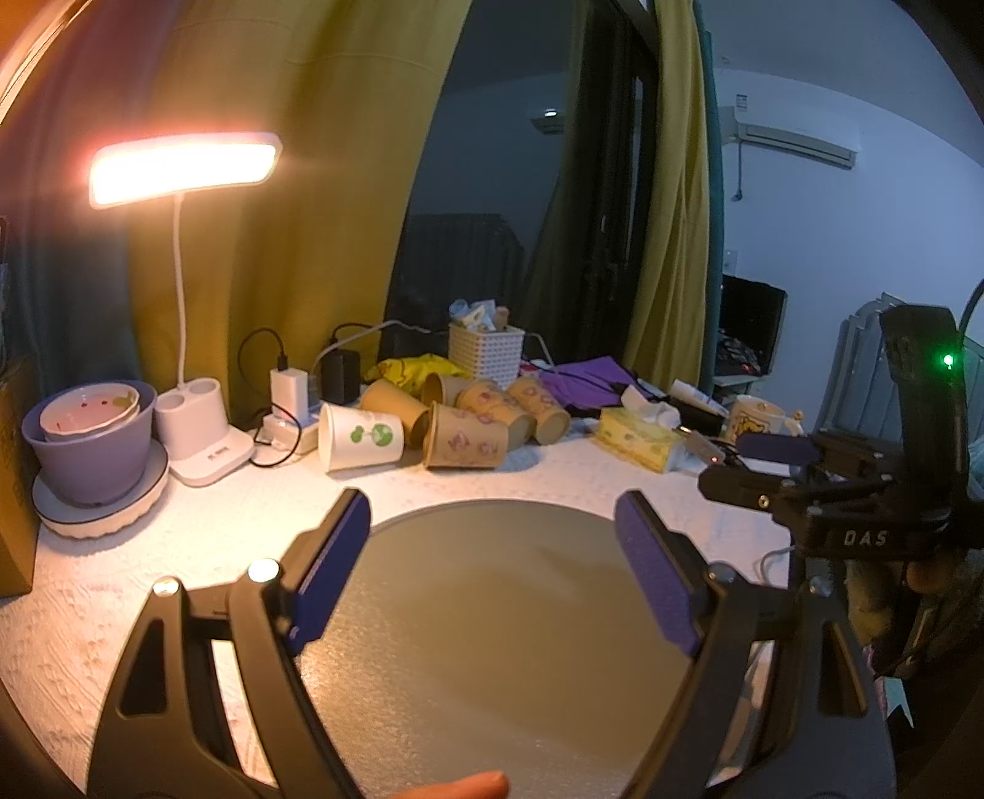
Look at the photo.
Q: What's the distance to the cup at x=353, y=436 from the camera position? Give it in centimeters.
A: 36.4 centimeters from the camera.
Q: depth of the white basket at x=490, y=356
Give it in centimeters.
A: Its depth is about 61.0 centimeters.
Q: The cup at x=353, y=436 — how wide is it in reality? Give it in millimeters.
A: Somewhere near 59 millimeters.
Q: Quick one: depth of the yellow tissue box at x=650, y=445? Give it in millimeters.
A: Depth: 463 millimeters.
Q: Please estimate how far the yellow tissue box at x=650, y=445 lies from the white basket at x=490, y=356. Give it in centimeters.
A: Estimated: 28.8 centimeters.
